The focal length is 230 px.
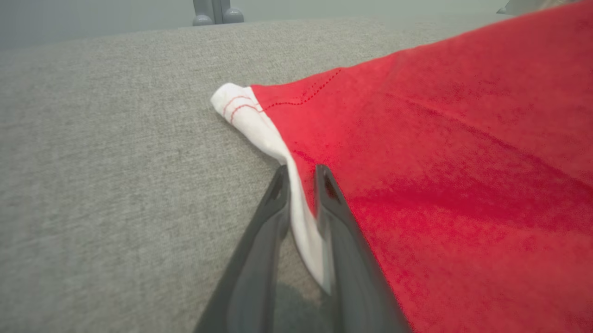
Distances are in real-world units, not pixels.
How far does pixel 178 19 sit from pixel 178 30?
335 mm

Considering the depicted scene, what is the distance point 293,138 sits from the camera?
0.11 meters

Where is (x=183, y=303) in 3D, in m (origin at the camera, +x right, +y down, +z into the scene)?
(-0.034, 0.044, 0.068)

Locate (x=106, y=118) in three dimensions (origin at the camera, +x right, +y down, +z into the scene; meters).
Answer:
(-0.090, -0.020, 0.105)

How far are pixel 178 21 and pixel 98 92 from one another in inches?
16.02

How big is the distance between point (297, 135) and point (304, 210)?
0.04 meters

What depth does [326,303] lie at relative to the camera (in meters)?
0.07

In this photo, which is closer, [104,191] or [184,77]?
[104,191]

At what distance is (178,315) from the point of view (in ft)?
0.22

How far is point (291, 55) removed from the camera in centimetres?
15.9

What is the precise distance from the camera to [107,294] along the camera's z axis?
0.07m

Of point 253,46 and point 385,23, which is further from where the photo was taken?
point 385,23

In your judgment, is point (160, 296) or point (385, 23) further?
point (385, 23)

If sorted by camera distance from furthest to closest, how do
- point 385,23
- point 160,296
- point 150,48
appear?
point 385,23 → point 150,48 → point 160,296

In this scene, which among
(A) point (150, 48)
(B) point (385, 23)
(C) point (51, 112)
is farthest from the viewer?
(B) point (385, 23)

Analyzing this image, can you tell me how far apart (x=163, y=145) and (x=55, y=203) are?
43 mm

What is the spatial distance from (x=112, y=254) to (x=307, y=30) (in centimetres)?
20.2

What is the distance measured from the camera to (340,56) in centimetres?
16.6

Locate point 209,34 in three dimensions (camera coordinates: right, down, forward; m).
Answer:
(-0.065, -0.095, 0.170)

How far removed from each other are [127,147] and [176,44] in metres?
0.10

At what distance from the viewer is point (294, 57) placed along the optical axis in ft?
0.52

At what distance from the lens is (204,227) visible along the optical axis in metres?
0.08

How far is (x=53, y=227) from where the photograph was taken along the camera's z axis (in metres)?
0.07
